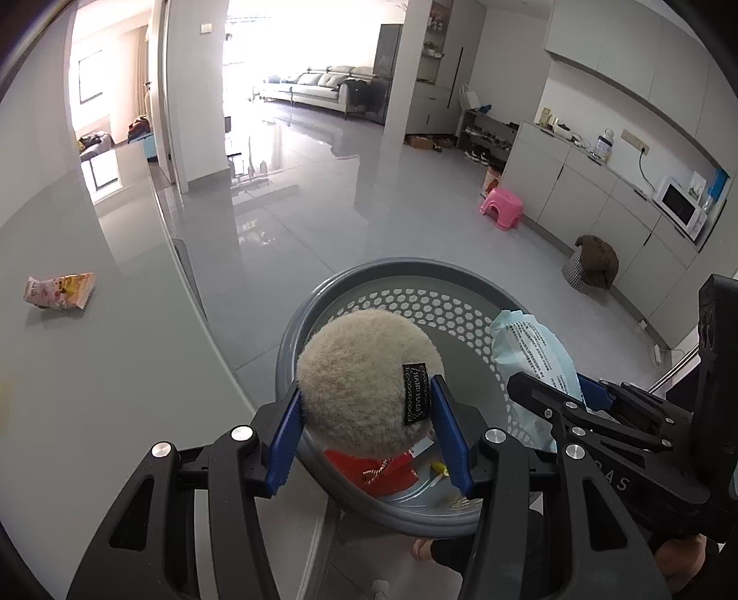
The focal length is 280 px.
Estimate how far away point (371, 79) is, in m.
3.25
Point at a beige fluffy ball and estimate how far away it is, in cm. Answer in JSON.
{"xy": [349, 367], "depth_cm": 10.4}
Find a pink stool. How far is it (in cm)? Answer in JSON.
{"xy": [508, 207], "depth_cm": 181.4}
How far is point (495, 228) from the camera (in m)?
1.88
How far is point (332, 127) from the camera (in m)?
3.19
